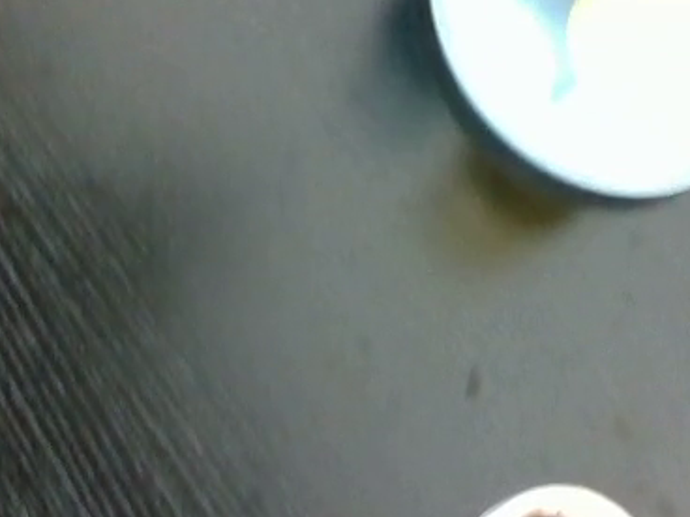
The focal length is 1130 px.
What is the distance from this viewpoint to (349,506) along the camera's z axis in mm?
480

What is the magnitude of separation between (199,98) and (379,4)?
110 millimetres

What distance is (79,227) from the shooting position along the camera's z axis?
48.5 cm

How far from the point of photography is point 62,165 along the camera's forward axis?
49.1 centimetres

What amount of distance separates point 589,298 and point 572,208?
0.047 metres

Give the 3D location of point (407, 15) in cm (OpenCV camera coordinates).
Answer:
(3.2, -12.2, 57.4)

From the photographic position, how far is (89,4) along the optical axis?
520mm

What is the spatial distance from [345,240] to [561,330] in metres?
0.114

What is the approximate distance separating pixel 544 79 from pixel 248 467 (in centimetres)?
25.7

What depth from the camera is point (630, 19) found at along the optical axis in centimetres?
49.9

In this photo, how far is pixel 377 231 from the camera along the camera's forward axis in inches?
20.83

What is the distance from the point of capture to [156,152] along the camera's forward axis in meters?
0.507

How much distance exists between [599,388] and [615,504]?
55 millimetres

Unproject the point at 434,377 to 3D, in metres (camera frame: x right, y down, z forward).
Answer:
(0.041, 0.054, 0.513)

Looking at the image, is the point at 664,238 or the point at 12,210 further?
the point at 664,238

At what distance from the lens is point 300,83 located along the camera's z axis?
54.2cm

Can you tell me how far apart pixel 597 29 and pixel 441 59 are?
0.282ft

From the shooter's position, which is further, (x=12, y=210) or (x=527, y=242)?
(x=527, y=242)

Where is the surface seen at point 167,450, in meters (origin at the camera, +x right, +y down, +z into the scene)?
(-0.073, 0.079, 0.464)

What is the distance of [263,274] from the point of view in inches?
19.84

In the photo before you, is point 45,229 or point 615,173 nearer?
point 45,229
